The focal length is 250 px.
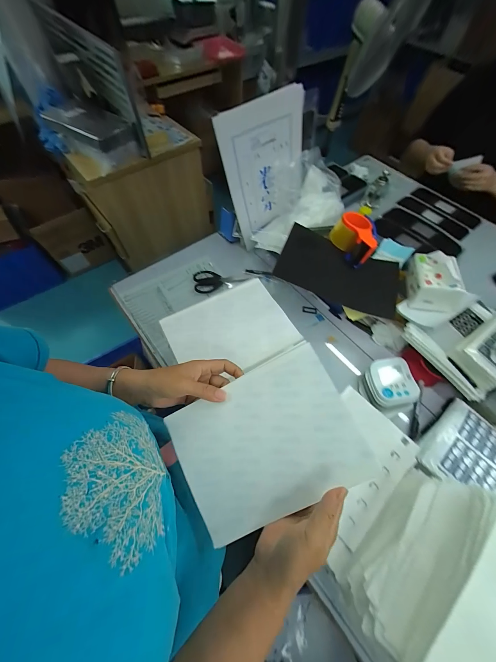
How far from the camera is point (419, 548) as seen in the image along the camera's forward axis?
1.178ft

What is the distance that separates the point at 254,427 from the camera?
32.5 cm

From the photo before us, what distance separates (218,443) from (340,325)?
19.03 inches

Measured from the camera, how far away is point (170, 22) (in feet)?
3.57

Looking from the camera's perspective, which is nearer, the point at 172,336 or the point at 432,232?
the point at 172,336

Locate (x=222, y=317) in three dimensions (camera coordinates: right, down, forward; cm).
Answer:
(-5.1, -2.6, 49.0)

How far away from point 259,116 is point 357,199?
18.53 inches

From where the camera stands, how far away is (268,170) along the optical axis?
0.65m

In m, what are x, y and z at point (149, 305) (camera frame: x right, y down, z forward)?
(-0.269, -0.071, 0.682)

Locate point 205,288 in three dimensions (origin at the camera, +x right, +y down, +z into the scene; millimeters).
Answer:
(-120, -117, 696)

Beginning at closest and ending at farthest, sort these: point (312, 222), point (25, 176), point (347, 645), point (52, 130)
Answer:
point (312, 222) < point (347, 645) < point (52, 130) < point (25, 176)

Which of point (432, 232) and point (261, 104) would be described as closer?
point (261, 104)

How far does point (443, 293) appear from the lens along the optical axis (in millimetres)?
533

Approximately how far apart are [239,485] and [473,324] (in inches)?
24.79

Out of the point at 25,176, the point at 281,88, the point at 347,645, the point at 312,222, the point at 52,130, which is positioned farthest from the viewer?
the point at 25,176

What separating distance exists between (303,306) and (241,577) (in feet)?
1.85

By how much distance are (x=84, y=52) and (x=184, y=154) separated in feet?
1.33

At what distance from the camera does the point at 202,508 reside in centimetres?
31.5

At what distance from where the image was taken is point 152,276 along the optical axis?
0.72 m

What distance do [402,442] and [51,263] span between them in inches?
70.80

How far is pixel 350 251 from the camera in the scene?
63.9 cm

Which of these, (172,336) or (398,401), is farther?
(398,401)

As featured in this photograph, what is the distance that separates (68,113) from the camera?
3.123ft
